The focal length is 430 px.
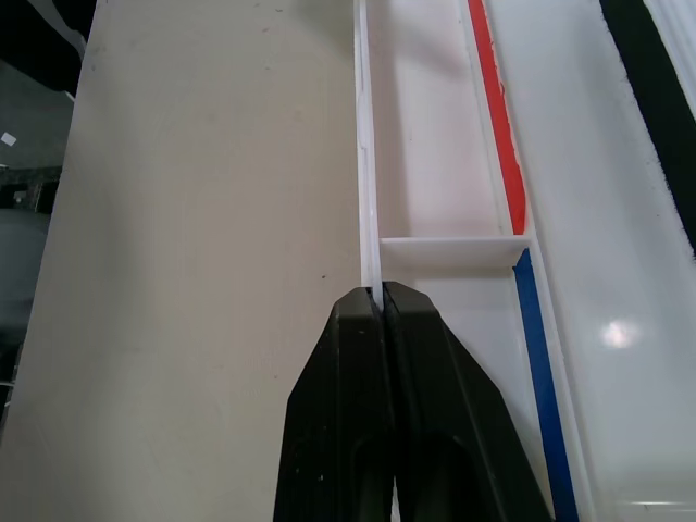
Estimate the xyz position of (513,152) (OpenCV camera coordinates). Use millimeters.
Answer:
(49, -31, 122)

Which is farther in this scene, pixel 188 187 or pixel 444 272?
pixel 188 187

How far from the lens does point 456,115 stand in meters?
0.132

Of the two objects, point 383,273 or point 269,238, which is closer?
point 383,273

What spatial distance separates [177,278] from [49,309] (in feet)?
0.148

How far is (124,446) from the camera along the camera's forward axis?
129mm

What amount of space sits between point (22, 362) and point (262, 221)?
91 millimetres

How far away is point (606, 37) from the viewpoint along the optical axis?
0.418ft

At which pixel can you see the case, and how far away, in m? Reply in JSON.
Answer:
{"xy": [367, 162], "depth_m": 0.122}

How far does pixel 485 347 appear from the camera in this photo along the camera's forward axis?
10.1cm

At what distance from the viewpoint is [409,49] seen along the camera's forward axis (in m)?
0.144

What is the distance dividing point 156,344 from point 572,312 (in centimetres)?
12.2

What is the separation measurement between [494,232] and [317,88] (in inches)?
3.39

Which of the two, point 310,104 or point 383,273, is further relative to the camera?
point 310,104

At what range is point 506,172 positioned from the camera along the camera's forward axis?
0.395ft

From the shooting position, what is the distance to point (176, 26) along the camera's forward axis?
0.175 m

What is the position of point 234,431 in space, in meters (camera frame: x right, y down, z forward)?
(-0.032, 0.051, 0.128)

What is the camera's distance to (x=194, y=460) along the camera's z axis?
12.6 centimetres
